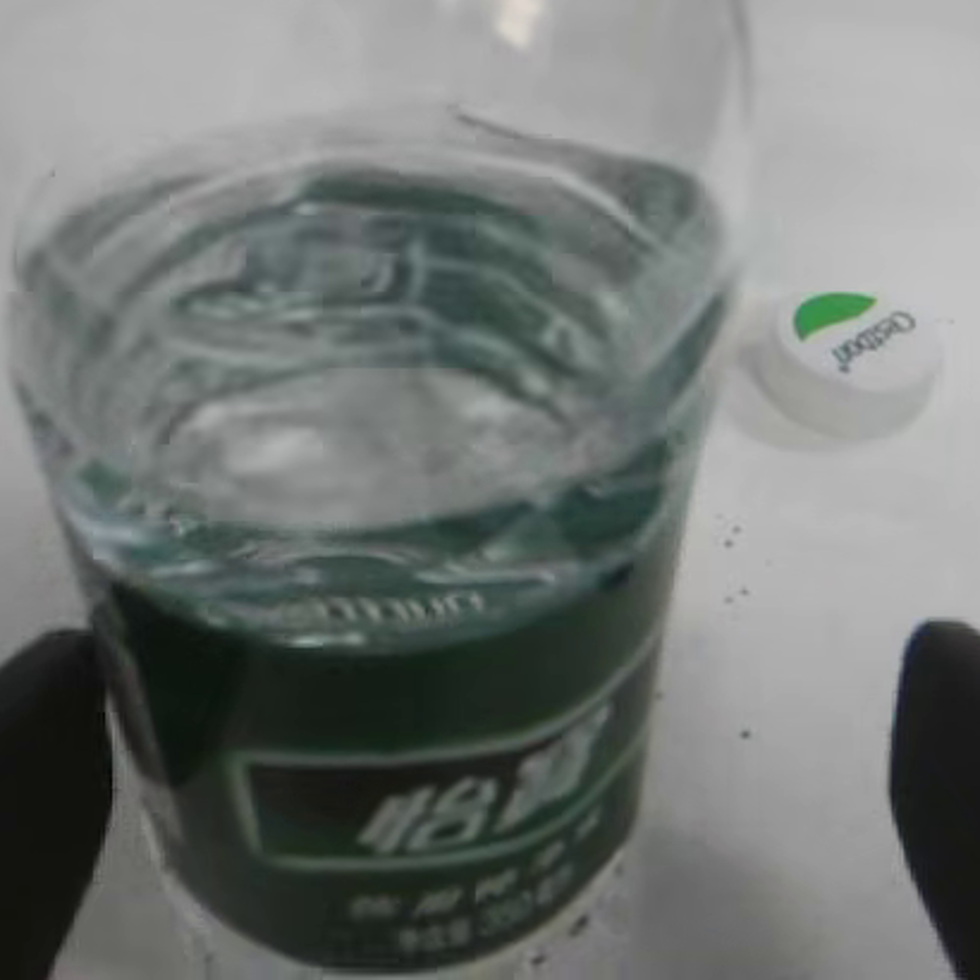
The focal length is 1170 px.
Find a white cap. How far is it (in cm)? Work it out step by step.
Location: (849, 364)
Opposite edges: (764, 341), (930, 386)
Apparent span = √((930 − 764)² + (386 − 341)²) = 172 px
Actual span ≈ 3.0 cm
Distance = focal length × actual span ÷ apparent span = 1170 × 3.0 ÷ 172 = 20.4 cm
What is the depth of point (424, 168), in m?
0.285
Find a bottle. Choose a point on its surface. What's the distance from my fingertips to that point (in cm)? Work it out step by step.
Where the fingertips would meet: at (502, 714), depth ≈ 12.0 cm
Bottle: at (357, 125), depth ≈ 30.1 cm
Forward = object depth − fingertip depth = 30.1 − 12.0 = 18.1 cm
Right of the fingertips ≈ -3.3 cm
Down from the fingertips ≈ -9.7 cm
Total distance = √(forward² + right² + down²) = √(18.1² + (-3.3)² + (-9.7)²) = 20.8 cm
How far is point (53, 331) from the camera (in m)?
0.240
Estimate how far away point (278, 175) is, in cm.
28.2
